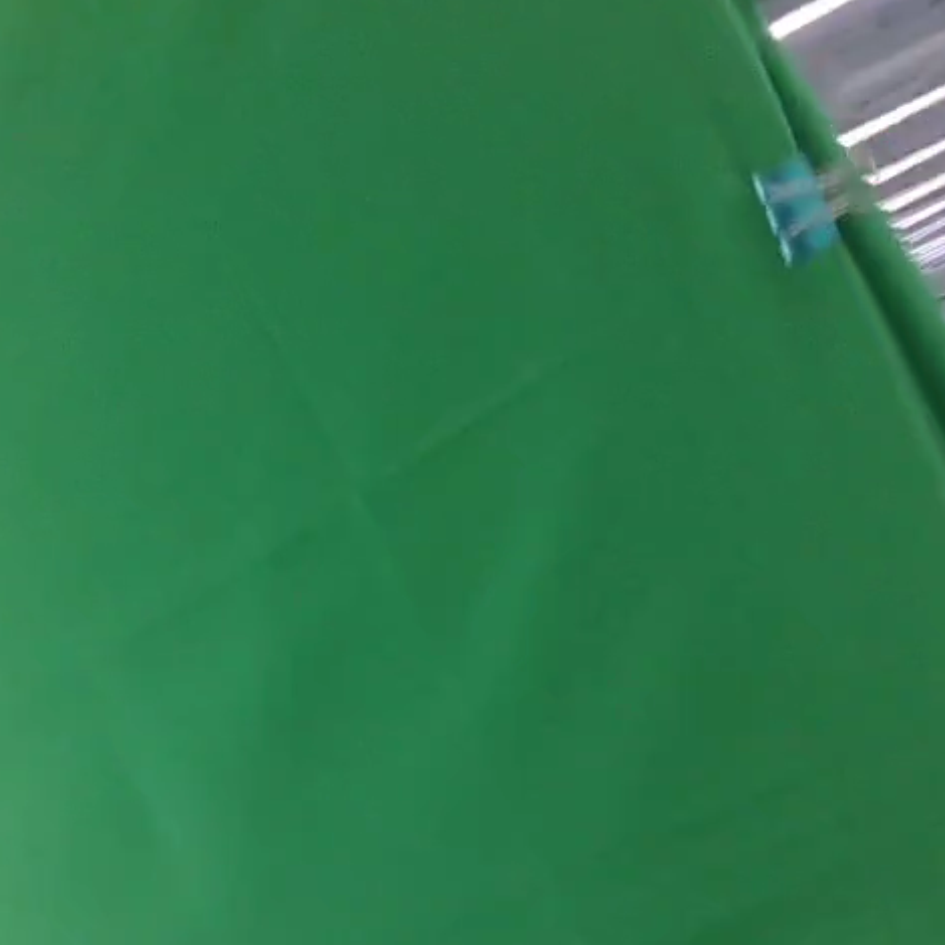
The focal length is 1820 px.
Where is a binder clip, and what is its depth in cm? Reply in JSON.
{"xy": [837, 185], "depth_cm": 50.9}
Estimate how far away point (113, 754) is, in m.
0.556
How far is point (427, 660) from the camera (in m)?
0.534
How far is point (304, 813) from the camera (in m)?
0.544
